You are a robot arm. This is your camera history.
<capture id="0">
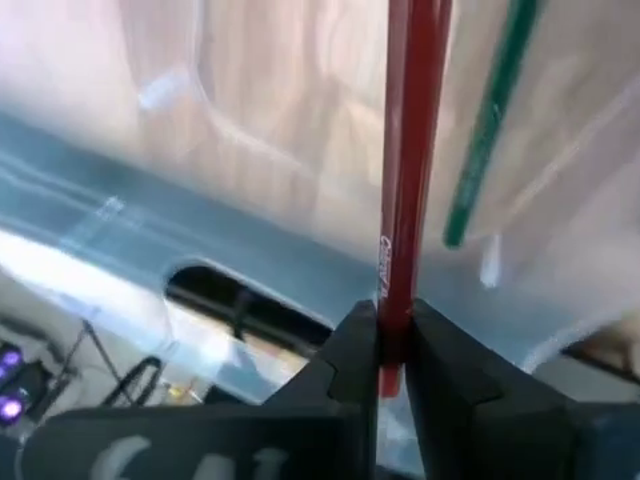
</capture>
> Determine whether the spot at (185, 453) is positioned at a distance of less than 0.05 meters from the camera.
Yes.
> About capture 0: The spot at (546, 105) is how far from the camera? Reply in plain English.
Estimated at 0.12 meters.
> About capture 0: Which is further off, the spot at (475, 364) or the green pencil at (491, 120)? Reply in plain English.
The green pencil at (491, 120) is farther.
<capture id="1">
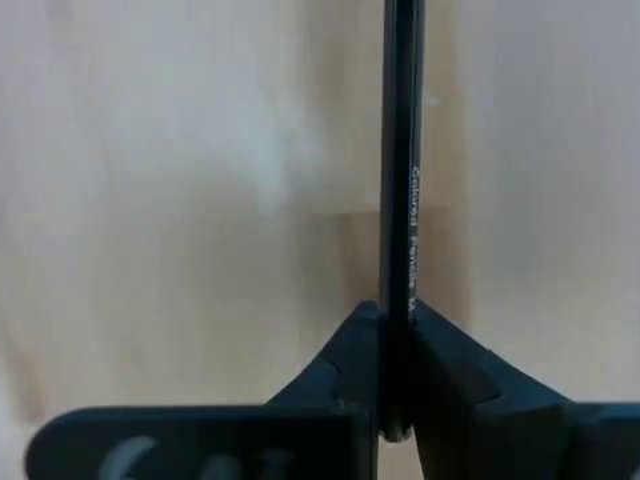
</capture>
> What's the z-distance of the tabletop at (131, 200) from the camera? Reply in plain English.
Estimated at 0.10 meters.
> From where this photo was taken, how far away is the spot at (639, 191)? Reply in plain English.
Close to 0.09 meters.
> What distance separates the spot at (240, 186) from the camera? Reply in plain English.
Close to 0.10 meters.
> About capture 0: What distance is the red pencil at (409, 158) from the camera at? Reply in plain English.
Its depth is about 0.07 meters.
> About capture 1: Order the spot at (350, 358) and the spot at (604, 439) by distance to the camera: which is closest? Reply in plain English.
It looks like the spot at (604, 439) is nearer.
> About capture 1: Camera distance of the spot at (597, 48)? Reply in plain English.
Approximately 0.08 meters.
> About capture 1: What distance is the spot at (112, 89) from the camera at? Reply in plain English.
It's roughly 0.10 meters from the lens.
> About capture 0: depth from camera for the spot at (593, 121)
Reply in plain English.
It's roughly 0.12 meters from the lens.
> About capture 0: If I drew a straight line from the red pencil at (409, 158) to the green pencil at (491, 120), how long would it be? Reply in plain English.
approx 0.07 meters
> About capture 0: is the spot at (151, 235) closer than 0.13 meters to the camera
No.
